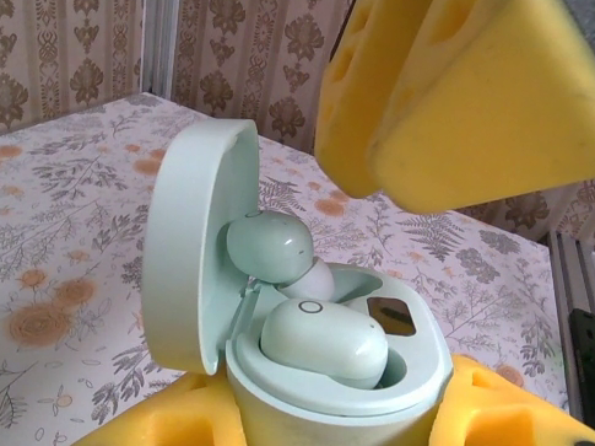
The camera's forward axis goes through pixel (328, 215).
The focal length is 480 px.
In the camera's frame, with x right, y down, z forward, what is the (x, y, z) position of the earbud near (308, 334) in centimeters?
[-0.3, 2.0, 8.1]

